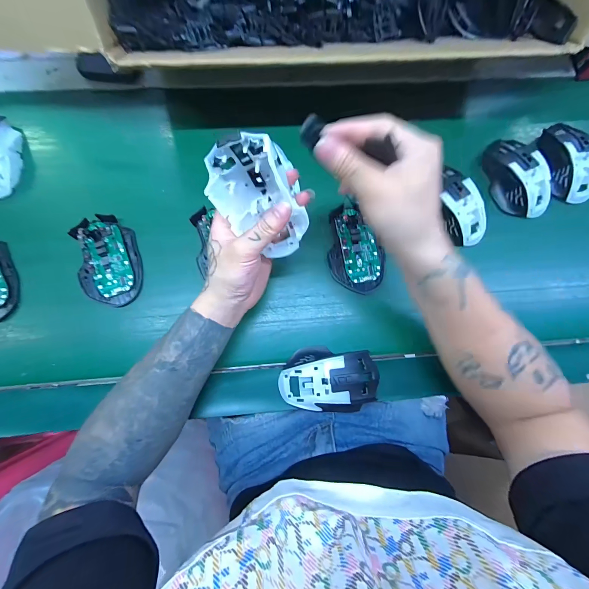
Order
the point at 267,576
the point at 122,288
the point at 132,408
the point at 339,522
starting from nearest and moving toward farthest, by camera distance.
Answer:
the point at 267,576, the point at 339,522, the point at 132,408, the point at 122,288

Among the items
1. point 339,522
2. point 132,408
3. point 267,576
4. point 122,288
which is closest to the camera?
point 267,576

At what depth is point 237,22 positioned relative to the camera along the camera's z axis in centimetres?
30.8

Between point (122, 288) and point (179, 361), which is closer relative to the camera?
point (179, 361)

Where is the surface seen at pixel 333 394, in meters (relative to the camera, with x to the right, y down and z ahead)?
(0.044, 0.113, 0.319)

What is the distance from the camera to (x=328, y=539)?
0.746 ft

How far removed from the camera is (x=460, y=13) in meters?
0.353

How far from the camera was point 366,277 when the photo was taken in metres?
0.365

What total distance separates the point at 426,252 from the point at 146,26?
35.1 cm

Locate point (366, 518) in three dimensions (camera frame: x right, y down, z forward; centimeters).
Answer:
(6.8, 21.3, 27.0)

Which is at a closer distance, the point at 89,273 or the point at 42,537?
the point at 42,537

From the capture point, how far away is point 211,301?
0.885 feet

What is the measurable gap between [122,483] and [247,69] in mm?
572

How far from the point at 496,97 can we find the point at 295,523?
2.303 ft

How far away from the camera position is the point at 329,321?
362 mm

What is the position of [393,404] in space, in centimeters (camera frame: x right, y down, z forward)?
(16.3, 18.1, 46.7)

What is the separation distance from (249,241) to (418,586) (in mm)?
284

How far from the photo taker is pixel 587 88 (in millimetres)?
460

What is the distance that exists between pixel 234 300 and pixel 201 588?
0.215m

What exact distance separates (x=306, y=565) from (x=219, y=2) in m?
0.530

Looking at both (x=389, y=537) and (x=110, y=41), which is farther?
(x=110, y=41)

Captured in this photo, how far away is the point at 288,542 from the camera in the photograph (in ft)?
0.747

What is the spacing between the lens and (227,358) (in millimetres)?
363
